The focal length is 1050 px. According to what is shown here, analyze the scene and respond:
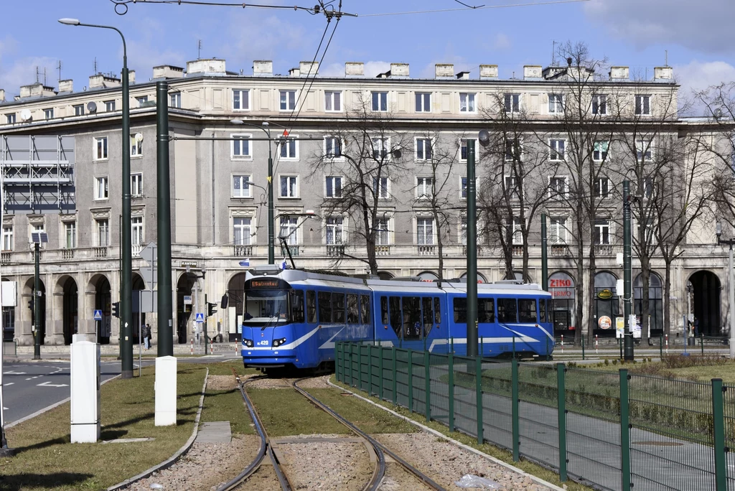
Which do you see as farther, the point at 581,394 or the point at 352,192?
the point at 352,192

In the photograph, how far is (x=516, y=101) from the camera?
71.9 metres

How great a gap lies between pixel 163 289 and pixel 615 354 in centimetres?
3304

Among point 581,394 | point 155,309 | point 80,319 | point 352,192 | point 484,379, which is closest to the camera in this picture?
point 581,394

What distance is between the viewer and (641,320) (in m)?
70.3

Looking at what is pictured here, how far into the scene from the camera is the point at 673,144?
2324 inches

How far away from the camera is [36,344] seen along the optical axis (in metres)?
50.3

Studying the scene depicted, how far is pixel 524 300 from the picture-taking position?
41.5 m

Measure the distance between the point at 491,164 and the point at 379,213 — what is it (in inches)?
342

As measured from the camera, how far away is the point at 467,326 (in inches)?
940

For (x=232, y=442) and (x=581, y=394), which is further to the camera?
(x=232, y=442)

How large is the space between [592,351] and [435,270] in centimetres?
1933

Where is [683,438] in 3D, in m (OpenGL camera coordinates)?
(2.73, -1.67, -9.07)

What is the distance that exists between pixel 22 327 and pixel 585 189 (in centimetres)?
3966

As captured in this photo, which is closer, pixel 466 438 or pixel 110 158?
pixel 466 438

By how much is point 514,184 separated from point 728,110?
16.1m

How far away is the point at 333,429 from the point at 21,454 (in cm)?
540

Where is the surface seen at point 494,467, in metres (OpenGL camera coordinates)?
(1.55, -2.72, -12.84)

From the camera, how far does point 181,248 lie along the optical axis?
67.8m

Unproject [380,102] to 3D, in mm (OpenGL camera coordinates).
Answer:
(903, 9734, -71312)

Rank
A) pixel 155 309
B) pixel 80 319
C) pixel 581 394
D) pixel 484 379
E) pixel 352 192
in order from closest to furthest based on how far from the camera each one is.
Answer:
pixel 581 394, pixel 484 379, pixel 155 309, pixel 352 192, pixel 80 319

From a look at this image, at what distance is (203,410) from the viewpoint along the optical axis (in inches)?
800

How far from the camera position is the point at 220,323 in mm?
67500
